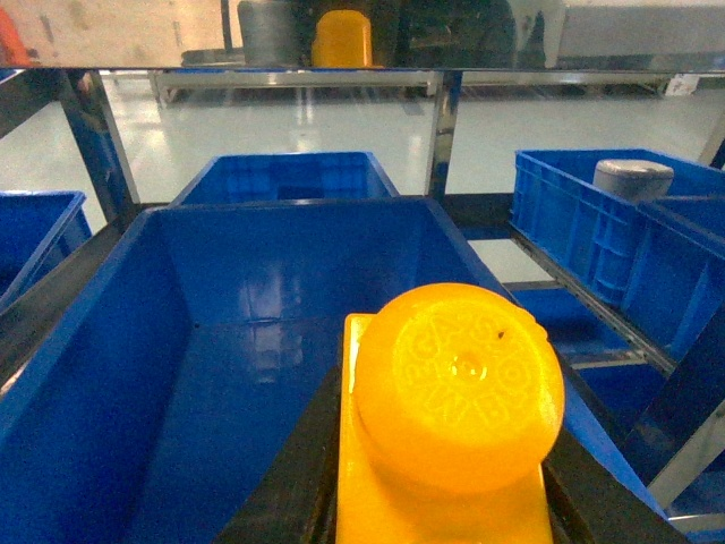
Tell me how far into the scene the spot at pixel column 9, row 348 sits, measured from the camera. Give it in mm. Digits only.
590
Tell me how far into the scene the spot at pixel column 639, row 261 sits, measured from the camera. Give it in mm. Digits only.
623
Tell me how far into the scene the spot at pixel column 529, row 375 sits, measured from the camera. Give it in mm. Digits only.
65
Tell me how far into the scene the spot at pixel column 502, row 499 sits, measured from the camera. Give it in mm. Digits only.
67
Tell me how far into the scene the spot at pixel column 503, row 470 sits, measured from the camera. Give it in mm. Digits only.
61
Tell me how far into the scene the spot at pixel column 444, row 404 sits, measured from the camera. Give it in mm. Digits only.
61
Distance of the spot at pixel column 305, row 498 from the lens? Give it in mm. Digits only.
62
